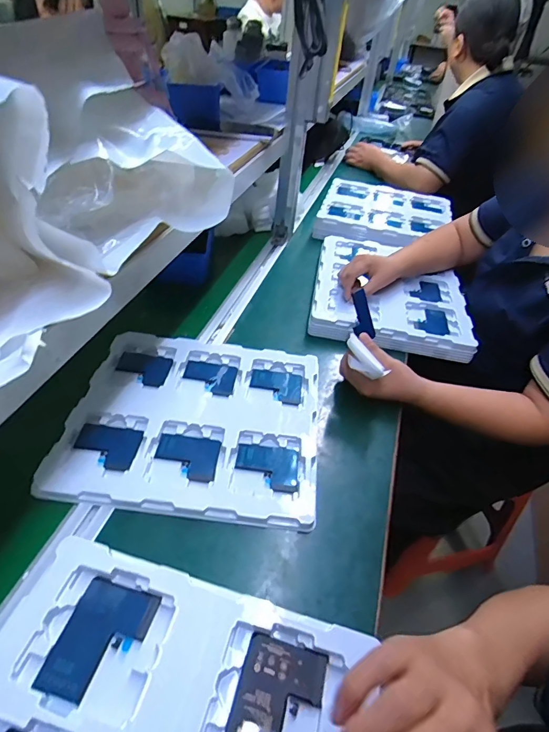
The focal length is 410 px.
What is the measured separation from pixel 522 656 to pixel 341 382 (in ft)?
1.279

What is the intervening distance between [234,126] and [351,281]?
0.402 metres

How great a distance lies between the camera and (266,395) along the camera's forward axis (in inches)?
23.08

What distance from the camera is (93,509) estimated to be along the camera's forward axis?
45.2 centimetres

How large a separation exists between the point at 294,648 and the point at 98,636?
0.152 metres

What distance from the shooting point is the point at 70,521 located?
44.4cm

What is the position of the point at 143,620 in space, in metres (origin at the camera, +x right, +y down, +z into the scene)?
(-0.104, 0.202, 0.324)

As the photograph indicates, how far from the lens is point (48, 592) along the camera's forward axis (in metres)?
0.326

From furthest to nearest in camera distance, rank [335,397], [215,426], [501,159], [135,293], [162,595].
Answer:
[501,159] → [335,397] → [215,426] → [135,293] → [162,595]

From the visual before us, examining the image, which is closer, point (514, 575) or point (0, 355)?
point (0, 355)

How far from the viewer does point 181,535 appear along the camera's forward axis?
17.10 inches

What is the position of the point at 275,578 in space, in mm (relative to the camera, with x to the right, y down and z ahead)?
(1, 214, 411)

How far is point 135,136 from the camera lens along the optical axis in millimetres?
372

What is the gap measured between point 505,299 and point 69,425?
64.7 cm

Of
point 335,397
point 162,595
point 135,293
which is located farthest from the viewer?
point 335,397

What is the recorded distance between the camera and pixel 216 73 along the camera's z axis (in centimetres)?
74.2

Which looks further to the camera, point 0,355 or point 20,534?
point 20,534

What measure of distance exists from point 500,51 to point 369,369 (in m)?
1.009

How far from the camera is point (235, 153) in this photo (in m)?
0.652

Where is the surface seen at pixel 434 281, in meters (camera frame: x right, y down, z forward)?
(0.315, -0.166, 0.802)

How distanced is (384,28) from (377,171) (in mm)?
630

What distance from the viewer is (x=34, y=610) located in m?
0.317

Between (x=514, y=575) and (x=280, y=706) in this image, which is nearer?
(x=280, y=706)
